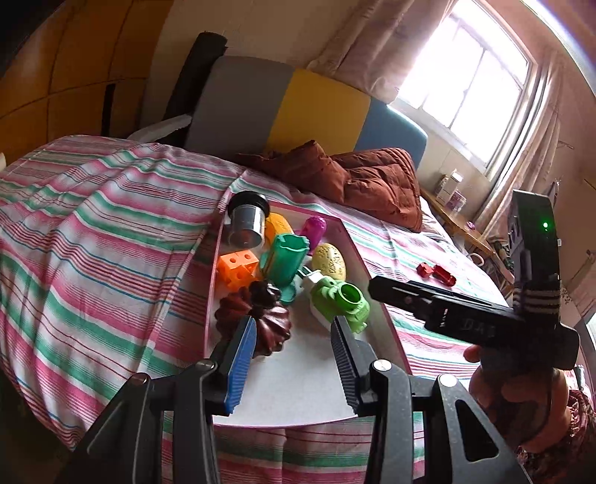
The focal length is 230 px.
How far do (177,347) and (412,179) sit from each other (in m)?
0.765

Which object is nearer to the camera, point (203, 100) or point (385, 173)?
point (385, 173)

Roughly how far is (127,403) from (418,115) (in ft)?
5.454

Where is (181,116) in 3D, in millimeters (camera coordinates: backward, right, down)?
(-789, -499, -646)

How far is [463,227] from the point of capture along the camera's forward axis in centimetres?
97.9

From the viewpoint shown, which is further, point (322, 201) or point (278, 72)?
point (278, 72)

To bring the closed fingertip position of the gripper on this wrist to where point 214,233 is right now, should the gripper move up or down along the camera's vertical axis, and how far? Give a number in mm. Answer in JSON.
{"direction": "up", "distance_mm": 68}

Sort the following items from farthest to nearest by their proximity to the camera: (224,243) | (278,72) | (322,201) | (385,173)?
(278,72) > (385,173) > (322,201) > (224,243)

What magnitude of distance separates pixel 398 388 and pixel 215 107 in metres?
1.119

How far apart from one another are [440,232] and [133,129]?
165.6cm

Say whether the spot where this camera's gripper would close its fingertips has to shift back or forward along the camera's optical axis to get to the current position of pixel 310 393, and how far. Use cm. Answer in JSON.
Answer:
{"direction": "forward", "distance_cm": 4.4}

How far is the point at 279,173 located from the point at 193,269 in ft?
1.064

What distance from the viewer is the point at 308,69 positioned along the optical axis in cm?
86.6

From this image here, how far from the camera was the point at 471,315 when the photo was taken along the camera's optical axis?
92 millimetres

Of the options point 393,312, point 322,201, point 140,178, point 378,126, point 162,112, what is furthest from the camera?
point 162,112

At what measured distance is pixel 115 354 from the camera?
0.438ft

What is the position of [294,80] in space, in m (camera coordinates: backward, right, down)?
(-0.784, 0.008, -0.795)

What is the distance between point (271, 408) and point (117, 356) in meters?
0.133

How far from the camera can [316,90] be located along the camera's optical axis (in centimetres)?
80.8

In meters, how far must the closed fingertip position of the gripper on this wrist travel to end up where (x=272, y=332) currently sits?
0.049

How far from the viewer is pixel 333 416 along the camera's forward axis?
163 mm

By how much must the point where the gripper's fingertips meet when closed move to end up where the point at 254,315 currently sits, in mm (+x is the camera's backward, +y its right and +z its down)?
(-41, -29, 8)

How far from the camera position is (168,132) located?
689mm

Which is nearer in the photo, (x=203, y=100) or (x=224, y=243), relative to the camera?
(x=224, y=243)

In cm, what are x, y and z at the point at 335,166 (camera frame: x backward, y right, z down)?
(-47.7, 9.5, -20.9)

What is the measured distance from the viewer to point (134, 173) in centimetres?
33.2

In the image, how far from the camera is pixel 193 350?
6.76 inches
